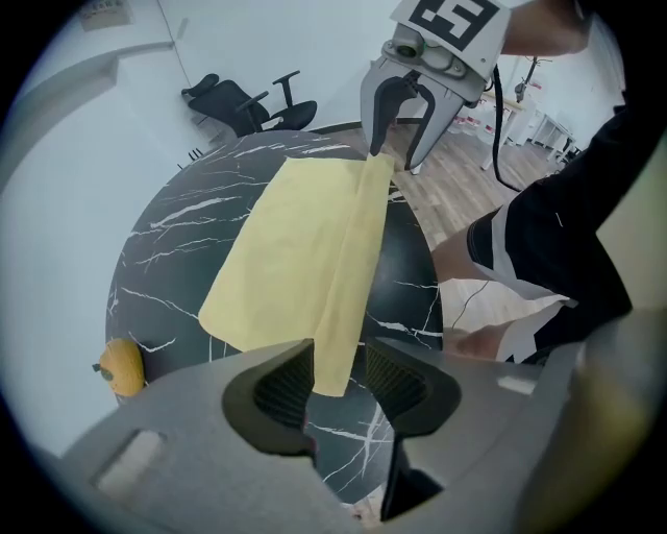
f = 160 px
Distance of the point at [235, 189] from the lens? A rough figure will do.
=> That's 0.23 meters.
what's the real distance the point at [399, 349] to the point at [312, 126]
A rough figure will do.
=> My estimate is 2.00 meters.
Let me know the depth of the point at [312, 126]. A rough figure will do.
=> I'd estimate 1.36 meters.
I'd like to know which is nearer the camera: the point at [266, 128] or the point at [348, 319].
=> The point at [348, 319], it seems.
